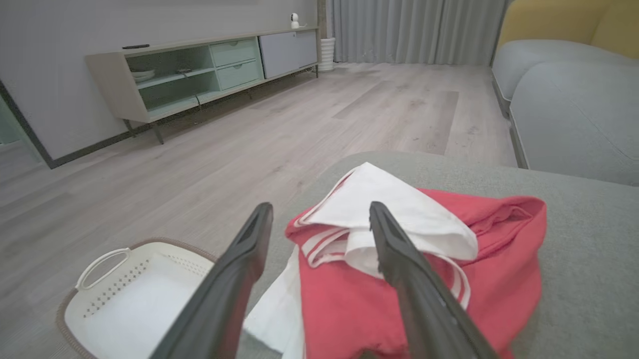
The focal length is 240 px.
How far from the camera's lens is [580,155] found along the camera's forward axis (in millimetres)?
513

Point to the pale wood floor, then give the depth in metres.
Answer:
(249,149), 1.315 metres

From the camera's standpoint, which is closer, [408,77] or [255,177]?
[255,177]

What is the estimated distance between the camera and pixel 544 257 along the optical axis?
194 millimetres

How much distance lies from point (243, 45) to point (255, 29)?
633 mm

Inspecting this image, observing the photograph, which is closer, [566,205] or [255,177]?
[566,205]

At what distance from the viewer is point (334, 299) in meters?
0.151

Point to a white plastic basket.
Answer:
(68,304)

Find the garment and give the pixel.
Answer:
(499, 279)

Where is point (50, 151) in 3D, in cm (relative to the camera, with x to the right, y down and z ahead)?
(-147.6, -21.4, 125.7)

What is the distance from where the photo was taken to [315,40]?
8.468 feet

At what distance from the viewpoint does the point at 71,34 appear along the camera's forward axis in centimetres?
119.6

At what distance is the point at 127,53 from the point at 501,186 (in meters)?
1.640

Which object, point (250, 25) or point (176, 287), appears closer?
point (176, 287)

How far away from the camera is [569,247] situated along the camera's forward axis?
19.9 cm

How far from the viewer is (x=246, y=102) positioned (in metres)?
2.085

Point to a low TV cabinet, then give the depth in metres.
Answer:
(200,74), 1.661 metres

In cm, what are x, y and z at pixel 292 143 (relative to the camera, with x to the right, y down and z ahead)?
(-14.9, -26.0, 133.5)

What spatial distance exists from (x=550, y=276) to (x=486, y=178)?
0.484 ft

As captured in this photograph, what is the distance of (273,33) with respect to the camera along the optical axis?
198.7 cm

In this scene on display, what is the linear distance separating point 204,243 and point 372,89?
1961 mm
